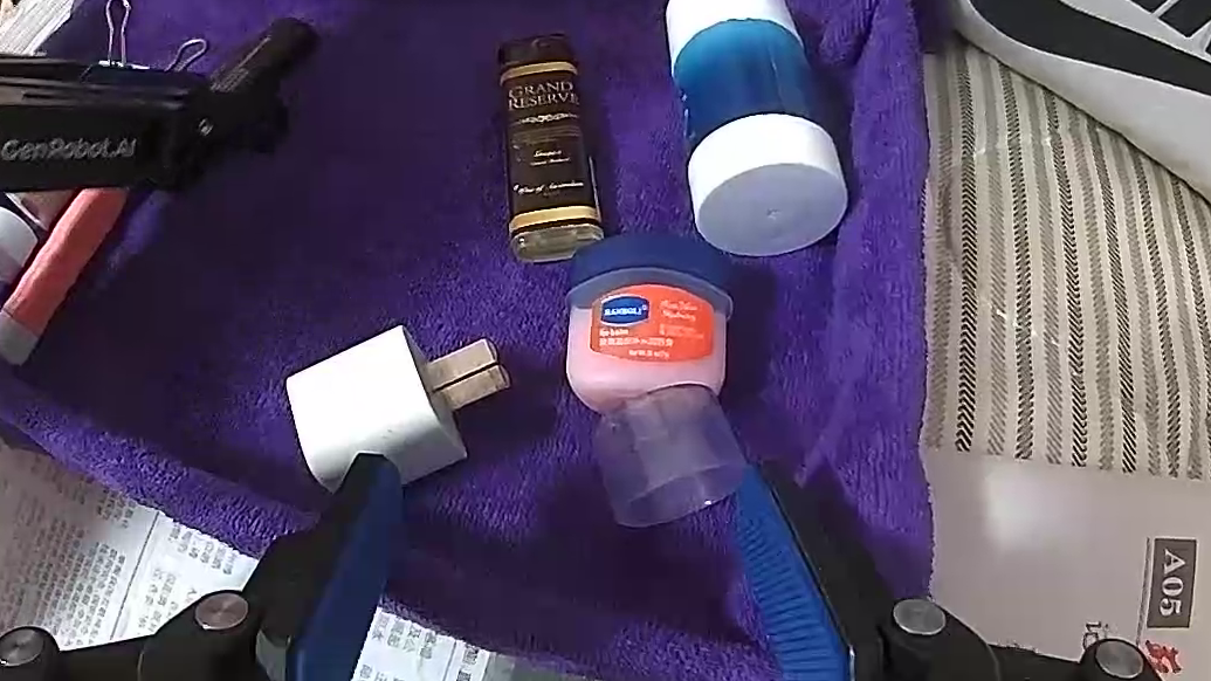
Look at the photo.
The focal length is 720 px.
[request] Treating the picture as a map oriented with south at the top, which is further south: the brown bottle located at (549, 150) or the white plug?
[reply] the brown bottle
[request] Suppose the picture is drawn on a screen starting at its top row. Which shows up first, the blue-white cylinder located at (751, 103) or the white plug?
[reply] the blue-white cylinder
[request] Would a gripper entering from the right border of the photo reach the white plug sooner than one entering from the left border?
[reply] no
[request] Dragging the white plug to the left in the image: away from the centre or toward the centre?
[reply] away from the centre
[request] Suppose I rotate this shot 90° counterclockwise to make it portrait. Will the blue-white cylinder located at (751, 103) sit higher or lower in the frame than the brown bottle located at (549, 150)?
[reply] higher
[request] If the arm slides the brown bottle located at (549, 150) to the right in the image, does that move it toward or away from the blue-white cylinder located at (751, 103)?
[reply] toward
